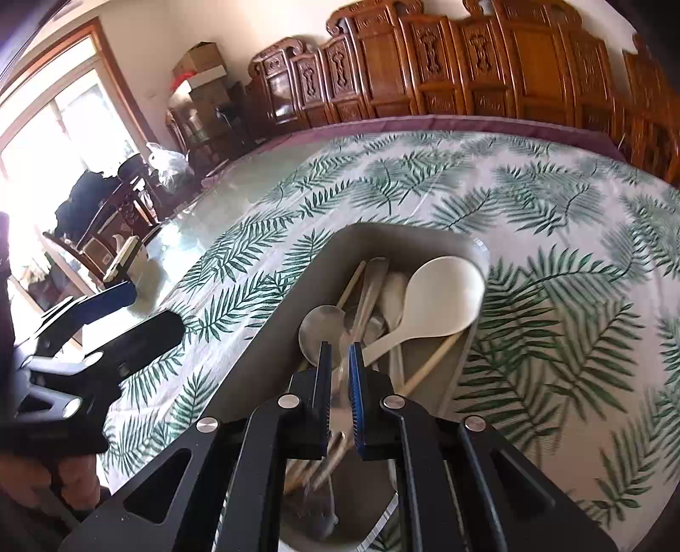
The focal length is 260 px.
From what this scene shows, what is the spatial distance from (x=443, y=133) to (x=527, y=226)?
32.5 centimetres

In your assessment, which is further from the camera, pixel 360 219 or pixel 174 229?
pixel 174 229

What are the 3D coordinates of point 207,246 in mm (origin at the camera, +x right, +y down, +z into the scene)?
(-230, -70, 415)

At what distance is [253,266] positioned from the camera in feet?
1.047

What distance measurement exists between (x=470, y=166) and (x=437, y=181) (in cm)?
7.0

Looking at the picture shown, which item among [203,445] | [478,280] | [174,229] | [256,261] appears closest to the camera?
[203,445]

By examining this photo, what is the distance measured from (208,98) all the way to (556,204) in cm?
198.0

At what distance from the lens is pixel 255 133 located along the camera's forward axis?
5.209 ft

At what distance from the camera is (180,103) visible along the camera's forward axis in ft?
4.095

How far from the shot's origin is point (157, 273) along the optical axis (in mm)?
436

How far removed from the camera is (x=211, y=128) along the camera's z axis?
138.3 centimetres

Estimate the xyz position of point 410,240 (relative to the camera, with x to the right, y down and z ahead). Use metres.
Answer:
(0.055, -0.035, 0.194)

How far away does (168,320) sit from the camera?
102mm

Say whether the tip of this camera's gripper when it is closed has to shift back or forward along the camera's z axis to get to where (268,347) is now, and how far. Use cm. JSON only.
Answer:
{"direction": "forward", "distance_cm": 4.1}

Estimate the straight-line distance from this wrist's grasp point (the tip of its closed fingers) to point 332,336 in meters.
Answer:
0.052

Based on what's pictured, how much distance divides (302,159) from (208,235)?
0.280m

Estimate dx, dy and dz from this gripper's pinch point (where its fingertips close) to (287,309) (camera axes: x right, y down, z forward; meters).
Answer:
(-0.037, -0.021, 0.050)

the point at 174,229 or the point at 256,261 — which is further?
the point at 174,229

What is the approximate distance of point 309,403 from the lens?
83 millimetres

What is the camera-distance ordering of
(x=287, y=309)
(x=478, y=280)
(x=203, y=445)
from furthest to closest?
1. (x=287, y=309)
2. (x=478, y=280)
3. (x=203, y=445)

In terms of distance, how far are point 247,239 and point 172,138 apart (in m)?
1.927

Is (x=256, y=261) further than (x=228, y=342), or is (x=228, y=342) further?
(x=256, y=261)

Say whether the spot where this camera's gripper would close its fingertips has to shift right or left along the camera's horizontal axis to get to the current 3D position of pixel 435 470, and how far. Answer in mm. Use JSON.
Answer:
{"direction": "right", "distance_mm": 22}

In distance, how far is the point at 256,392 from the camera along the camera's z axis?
16.4 cm

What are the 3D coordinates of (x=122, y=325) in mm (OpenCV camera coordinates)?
(-404, 72, 363)

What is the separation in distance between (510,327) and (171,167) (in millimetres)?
1978

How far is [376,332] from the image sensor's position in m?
0.176
